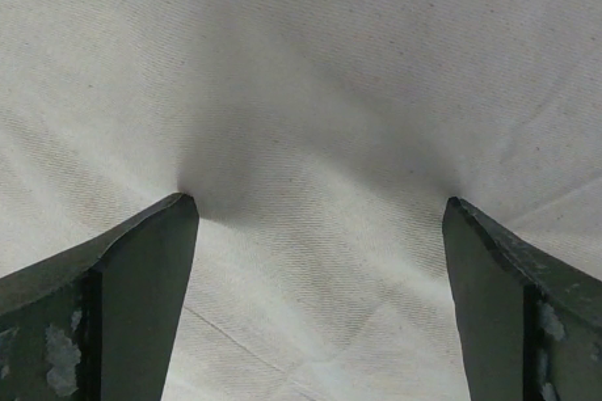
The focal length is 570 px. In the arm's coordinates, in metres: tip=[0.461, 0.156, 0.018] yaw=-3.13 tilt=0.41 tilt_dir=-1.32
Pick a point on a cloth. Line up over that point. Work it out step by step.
Cloth: pixel (328, 24)
Going straight down, the gripper lands at: (317, 205)
Error right in the image ≈ 0.004 m
Error up in the image ≈ 0.050 m
Image right, in the arm's axes = (cos(yaw), sin(yaw)) = (cos(-3.13), sin(-3.13)) = (-1.000, -0.012)
Image up, in the arm's axes = (-sin(yaw), cos(yaw)) = (0.012, -1.000)
Move = error right × image right + error up × image up = 0.004 × (-1.000, -0.012) + 0.050 × (0.012, -1.000) = (-0.003, -0.050) m
Target = tip + move = (0.461, 0.156) + (-0.003, -0.050) = (0.458, 0.106) m
Distance to move = √((-0.003)² + (-0.050)²) = 0.050 m
Lined up before moving (within 0.02 m)? 0.050 ≥ 0.02, so no
